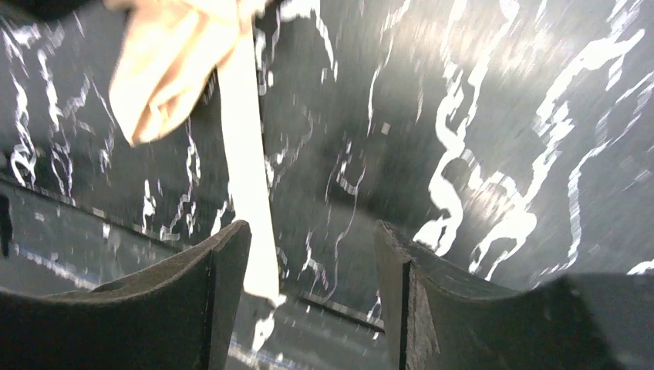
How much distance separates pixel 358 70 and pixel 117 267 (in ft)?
0.891

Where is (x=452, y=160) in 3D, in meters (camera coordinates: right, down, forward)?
(0.073, -0.016, 0.197)

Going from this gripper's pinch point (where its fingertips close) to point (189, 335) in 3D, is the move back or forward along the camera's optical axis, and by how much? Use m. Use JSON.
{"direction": "back", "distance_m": 0.064}

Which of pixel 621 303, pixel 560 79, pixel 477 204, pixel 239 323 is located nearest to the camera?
pixel 621 303

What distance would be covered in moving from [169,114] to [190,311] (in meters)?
0.175

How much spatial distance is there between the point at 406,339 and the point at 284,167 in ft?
0.501

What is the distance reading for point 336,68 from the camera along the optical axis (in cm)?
20.0

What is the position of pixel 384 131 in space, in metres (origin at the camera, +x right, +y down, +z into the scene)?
(0.034, -0.034, 0.202)

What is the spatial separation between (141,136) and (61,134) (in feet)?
0.348

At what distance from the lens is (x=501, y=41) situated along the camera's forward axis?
0.570 ft

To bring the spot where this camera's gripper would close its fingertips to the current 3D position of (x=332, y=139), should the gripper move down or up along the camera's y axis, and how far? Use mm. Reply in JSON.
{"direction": "up", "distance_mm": 49}

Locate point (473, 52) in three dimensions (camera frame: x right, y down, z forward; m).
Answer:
(0.079, -0.073, 0.179)

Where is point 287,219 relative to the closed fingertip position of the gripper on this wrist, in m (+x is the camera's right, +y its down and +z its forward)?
(-0.021, 0.004, 0.088)

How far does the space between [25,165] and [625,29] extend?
0.436 metres

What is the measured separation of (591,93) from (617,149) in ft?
0.107

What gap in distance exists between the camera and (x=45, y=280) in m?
0.329

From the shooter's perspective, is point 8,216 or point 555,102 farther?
point 8,216

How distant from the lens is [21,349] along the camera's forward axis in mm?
42

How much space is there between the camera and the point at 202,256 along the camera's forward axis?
0.099 metres

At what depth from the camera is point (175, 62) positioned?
212mm

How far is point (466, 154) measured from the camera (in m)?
0.194

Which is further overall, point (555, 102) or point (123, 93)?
point (123, 93)

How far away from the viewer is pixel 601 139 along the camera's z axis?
0.569 ft

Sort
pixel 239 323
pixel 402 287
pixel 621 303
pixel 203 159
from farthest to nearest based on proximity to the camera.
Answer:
pixel 239 323
pixel 203 159
pixel 402 287
pixel 621 303

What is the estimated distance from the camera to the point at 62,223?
304 mm

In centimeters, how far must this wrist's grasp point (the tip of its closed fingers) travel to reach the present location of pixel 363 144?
8.0

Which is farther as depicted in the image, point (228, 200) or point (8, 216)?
point (8, 216)
